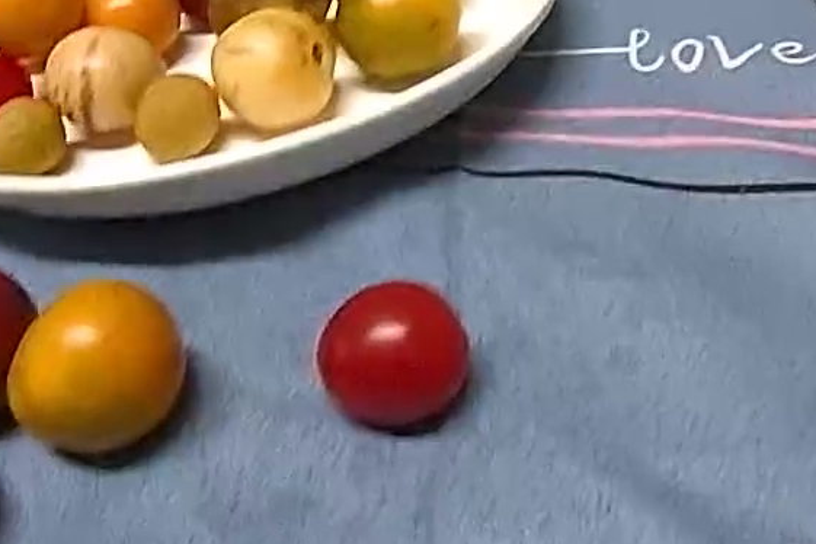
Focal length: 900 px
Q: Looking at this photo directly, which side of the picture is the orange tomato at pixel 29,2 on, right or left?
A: left
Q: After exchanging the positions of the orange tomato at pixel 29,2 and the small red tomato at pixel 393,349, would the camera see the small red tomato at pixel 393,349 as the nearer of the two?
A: no
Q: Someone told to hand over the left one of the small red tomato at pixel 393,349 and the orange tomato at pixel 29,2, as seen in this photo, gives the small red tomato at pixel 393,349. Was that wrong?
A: yes
